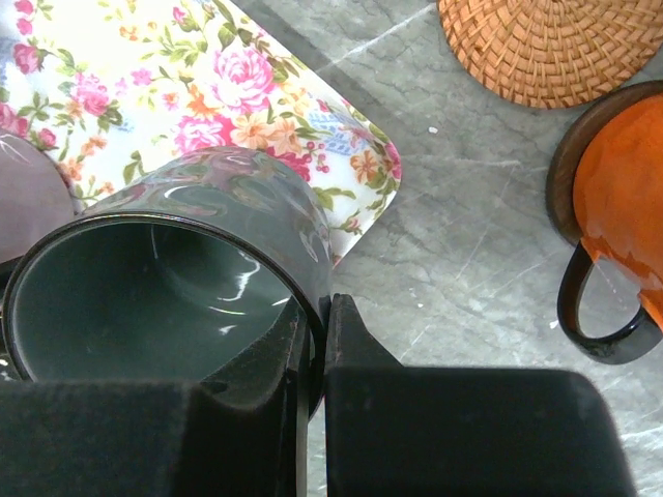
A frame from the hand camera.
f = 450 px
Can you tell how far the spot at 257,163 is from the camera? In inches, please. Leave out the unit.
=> 7.1
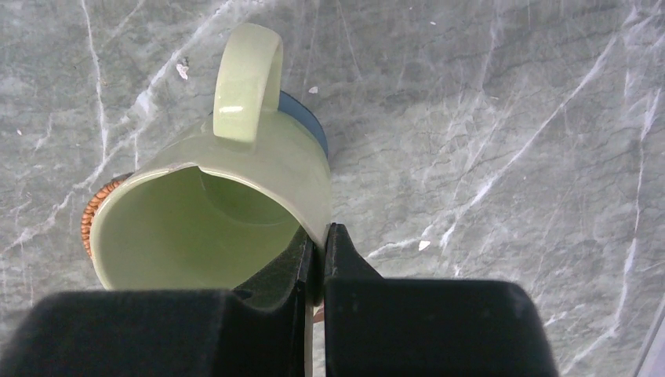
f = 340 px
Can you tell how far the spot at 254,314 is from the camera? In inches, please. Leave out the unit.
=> 1.7
